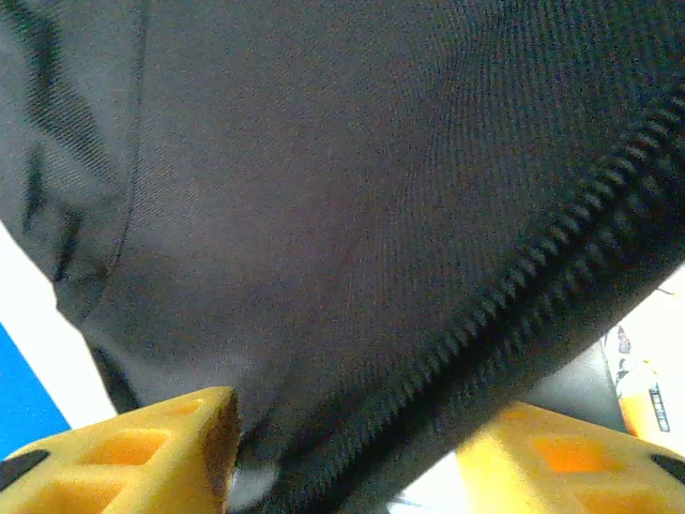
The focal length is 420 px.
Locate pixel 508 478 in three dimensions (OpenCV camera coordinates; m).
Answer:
(0.026, 0.034, 0.063)

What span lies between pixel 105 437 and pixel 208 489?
2.0 cm

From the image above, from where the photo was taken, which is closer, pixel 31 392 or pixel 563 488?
pixel 563 488

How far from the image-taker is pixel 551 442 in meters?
0.069

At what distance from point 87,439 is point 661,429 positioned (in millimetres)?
270

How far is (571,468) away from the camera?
0.069 meters

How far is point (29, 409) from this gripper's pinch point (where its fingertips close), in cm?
66.2

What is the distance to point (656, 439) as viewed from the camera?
0.736 feet

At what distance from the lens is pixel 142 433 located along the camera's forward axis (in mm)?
71

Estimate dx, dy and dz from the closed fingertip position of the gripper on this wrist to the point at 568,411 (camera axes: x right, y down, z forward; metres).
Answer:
(0.137, 0.060, 0.157)

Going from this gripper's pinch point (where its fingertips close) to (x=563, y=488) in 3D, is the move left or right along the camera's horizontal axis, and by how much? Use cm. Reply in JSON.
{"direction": "right", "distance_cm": 2.9}

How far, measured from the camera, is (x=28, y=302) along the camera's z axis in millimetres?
594

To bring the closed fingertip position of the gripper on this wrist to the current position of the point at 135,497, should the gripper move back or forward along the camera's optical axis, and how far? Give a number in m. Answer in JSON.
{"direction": "back", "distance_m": 0.041}

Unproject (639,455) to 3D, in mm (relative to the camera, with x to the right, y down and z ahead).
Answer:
(45, 30, 63)

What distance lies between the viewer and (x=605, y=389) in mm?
231

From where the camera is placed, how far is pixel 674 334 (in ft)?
0.648

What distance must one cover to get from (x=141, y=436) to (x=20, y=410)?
65.6 cm

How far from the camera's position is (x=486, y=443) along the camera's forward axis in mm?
71

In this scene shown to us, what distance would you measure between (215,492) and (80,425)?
2.192 feet

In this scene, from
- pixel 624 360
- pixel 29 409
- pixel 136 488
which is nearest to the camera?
pixel 136 488

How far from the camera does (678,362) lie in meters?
0.201

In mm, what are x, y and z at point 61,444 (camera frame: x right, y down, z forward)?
(-44, 30, 66)

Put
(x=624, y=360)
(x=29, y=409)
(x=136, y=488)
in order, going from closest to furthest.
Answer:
(x=136, y=488)
(x=624, y=360)
(x=29, y=409)

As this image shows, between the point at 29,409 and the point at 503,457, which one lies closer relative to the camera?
the point at 503,457

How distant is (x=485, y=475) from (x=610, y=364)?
0.621ft

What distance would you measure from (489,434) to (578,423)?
0.017m

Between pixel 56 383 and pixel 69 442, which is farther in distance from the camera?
pixel 56 383
